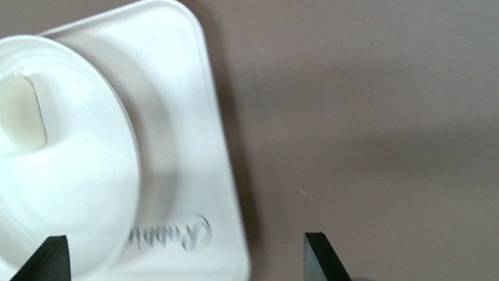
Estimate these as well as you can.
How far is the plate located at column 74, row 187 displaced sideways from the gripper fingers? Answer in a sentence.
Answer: Lining my fingers up with the plate located at column 74, row 187 takes a sideways move of 10.0 centimetres left.
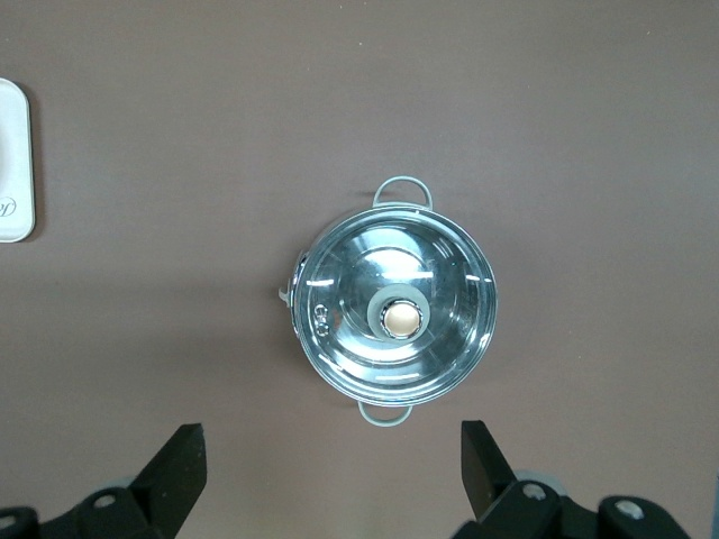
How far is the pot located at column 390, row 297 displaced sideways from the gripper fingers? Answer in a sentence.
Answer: Lining my fingers up with the pot located at column 390, row 297 takes a sideways move of 4.5 centimetres right.
